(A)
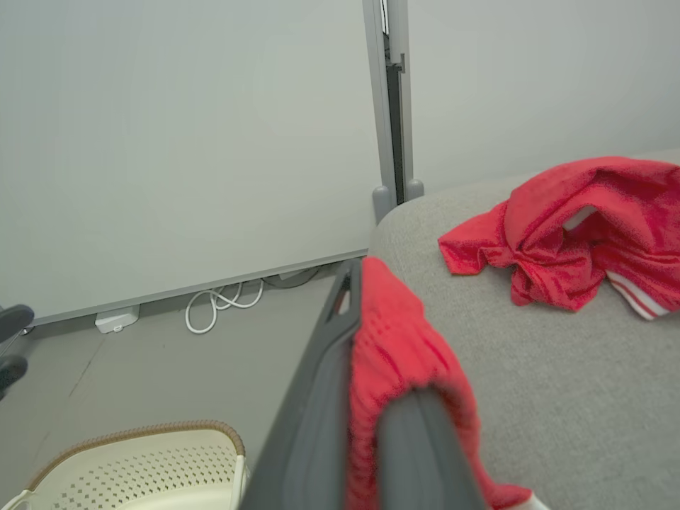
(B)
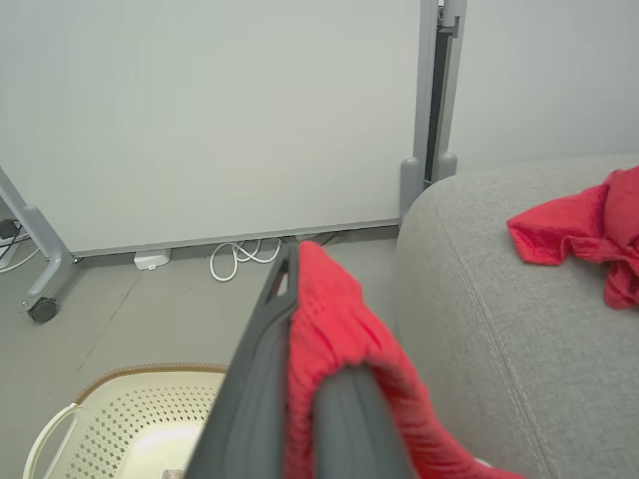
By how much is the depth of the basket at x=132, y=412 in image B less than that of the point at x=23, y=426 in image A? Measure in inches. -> 8.1
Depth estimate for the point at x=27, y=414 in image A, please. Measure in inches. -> 28.7
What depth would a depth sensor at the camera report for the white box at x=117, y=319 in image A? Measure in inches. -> 35.1
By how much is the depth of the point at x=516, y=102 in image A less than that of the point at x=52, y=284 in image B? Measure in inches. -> 4.3
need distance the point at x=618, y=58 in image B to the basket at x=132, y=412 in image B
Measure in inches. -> 41.7
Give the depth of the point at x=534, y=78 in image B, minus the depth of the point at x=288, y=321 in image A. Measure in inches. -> -8.1
